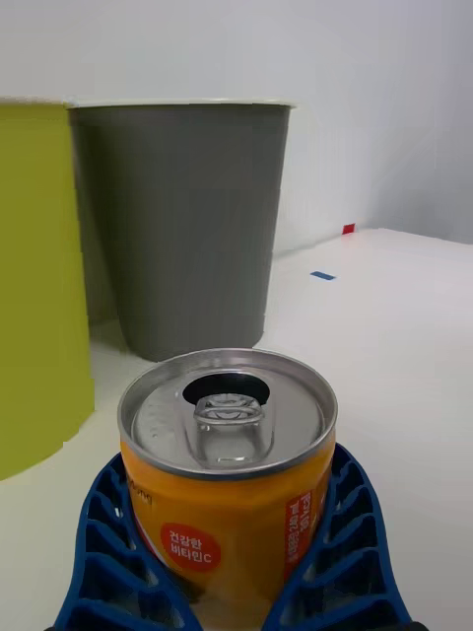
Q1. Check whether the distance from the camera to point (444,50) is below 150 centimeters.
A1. Yes.

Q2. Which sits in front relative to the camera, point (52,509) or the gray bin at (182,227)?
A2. Point (52,509).

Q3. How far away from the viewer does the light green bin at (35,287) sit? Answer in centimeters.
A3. ~23.2 centimeters.

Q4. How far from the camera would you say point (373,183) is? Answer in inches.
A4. ~31.3 inches.

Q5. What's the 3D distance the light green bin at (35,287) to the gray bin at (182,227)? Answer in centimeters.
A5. ~12.2 centimeters.

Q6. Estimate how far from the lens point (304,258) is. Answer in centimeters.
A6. ~66.9 centimeters.

